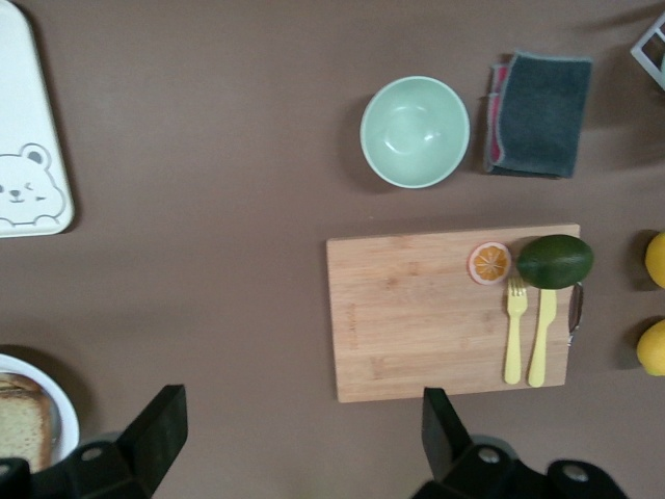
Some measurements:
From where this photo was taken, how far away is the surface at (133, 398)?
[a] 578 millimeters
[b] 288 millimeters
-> [a]
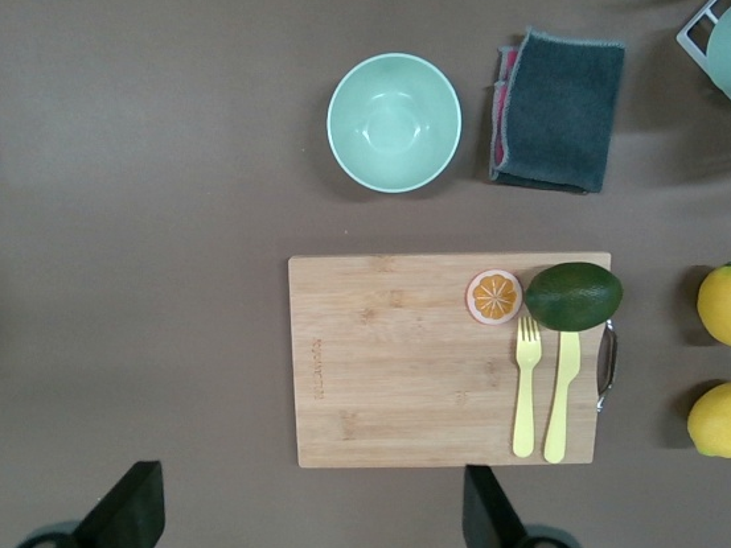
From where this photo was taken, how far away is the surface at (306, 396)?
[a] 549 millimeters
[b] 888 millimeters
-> [a]
